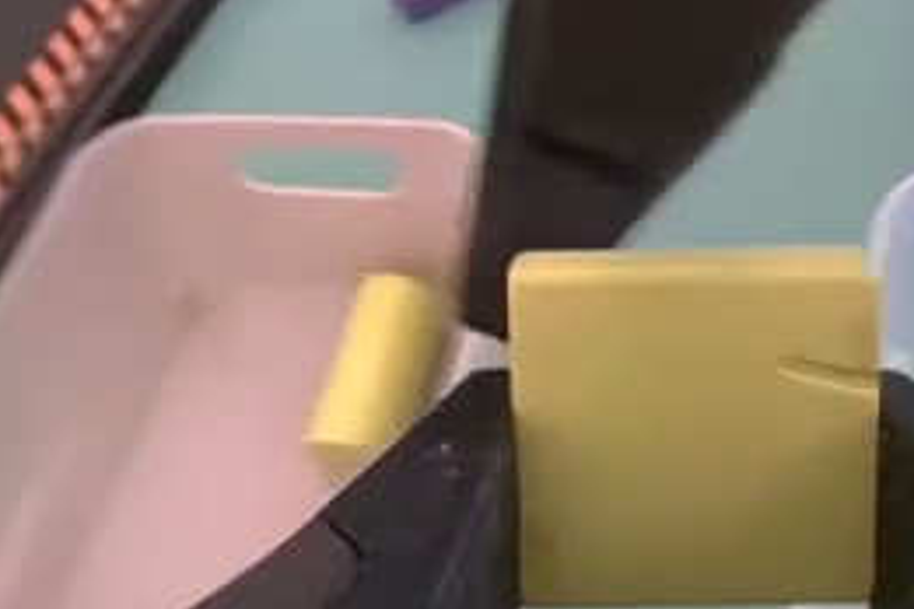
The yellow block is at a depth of 93 mm.
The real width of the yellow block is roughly 30 mm.
